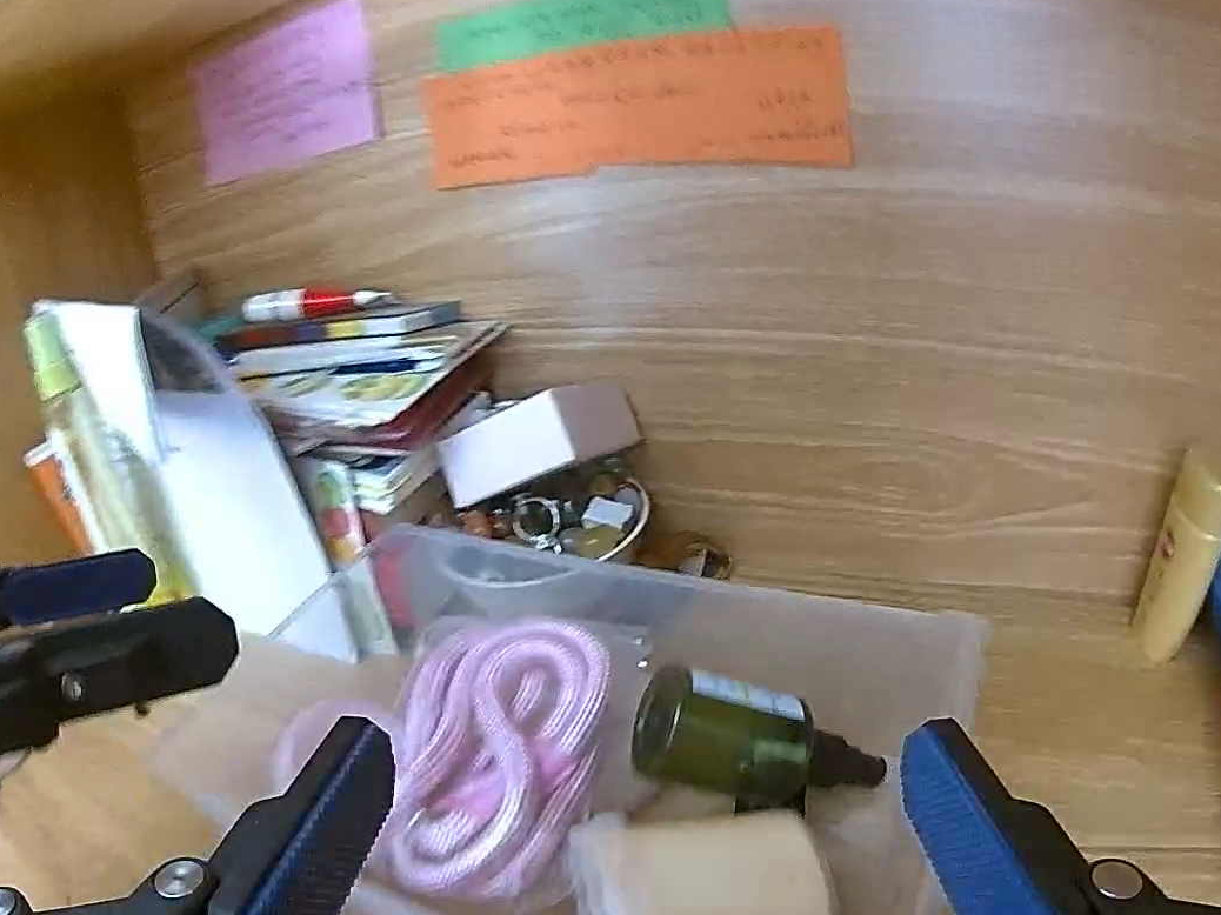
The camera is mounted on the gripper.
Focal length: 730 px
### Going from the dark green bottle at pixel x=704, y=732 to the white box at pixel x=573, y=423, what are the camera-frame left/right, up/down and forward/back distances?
Left 5.0cm / up 11.2cm / forward 9.5cm.

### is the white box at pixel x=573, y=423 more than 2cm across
Yes.

